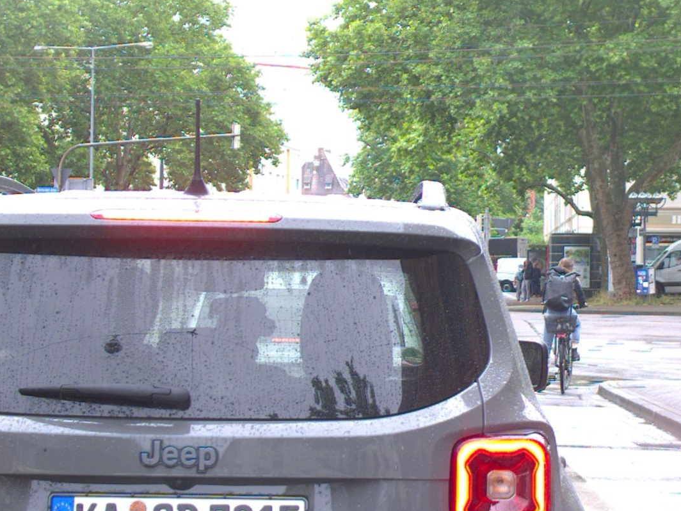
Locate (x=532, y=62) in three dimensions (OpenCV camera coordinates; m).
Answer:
(6.17, -6.18, 70.60)

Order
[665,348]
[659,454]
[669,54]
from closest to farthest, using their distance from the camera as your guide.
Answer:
[659,454] → [665,348] → [669,54]

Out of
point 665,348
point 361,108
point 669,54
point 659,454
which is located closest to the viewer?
point 659,454

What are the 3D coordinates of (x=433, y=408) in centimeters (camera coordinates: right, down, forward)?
(19, 32, 456)

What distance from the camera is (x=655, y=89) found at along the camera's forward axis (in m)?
74.0

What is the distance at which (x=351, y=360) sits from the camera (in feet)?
14.6

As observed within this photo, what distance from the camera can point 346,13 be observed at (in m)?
77.5

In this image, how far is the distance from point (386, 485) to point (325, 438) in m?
0.16

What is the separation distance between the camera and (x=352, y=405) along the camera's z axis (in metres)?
4.29

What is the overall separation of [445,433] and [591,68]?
67.8 metres

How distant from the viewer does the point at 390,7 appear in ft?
255

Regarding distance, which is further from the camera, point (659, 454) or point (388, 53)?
point (388, 53)

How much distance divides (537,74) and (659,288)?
31.7ft

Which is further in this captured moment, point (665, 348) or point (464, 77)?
point (464, 77)

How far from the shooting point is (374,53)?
243 feet

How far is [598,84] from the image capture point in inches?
3081

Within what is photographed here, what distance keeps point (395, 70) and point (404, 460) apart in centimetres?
7053

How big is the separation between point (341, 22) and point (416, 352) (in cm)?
7172

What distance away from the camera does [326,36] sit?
251ft

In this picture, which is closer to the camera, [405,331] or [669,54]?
[405,331]

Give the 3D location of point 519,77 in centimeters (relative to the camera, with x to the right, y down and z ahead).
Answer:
(575, -569, 7039)

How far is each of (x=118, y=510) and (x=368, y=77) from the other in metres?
70.8

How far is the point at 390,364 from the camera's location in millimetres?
4392
